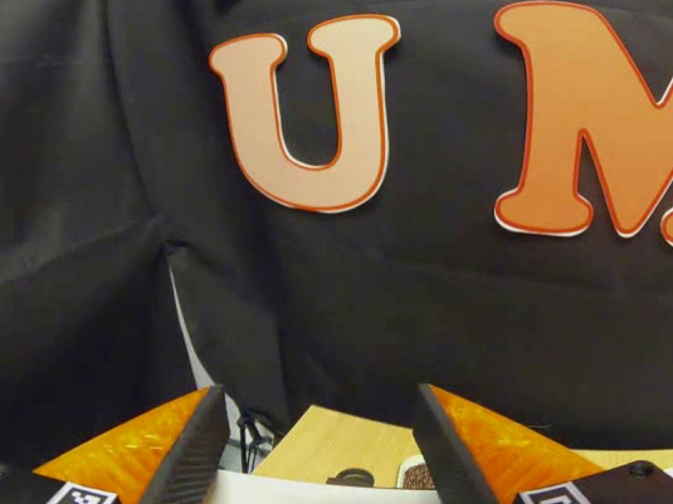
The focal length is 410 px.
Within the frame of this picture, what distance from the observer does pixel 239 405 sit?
3.378ft

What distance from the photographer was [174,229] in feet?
2.69

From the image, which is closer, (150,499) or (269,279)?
(150,499)

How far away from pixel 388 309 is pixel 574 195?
33.7 cm

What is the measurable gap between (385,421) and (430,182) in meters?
0.54

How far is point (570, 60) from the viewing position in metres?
0.34

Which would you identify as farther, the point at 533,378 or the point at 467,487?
the point at 533,378

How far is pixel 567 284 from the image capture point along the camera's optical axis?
447 millimetres

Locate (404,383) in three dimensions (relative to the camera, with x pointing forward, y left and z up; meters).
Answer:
(0.658, -0.120, -0.260)

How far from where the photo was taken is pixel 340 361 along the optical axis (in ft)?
2.39

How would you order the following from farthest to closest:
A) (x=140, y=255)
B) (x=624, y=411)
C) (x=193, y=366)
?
1. (x=193, y=366)
2. (x=140, y=255)
3. (x=624, y=411)

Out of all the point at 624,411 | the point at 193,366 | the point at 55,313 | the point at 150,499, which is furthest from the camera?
the point at 193,366

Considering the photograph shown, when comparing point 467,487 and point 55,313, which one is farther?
point 55,313

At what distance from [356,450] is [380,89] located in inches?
24.69

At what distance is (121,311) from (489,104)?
0.77 m

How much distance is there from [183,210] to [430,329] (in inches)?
22.09

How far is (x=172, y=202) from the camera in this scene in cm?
79.0

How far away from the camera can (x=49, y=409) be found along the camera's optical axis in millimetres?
559

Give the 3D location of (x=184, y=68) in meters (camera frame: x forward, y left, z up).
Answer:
(0.667, 0.293, 0.405)

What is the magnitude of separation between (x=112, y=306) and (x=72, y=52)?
0.59 metres

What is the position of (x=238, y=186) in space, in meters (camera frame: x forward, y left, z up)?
(0.751, 0.189, 0.143)

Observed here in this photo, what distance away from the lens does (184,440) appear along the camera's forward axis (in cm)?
10.4

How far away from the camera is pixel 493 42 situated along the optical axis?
381mm
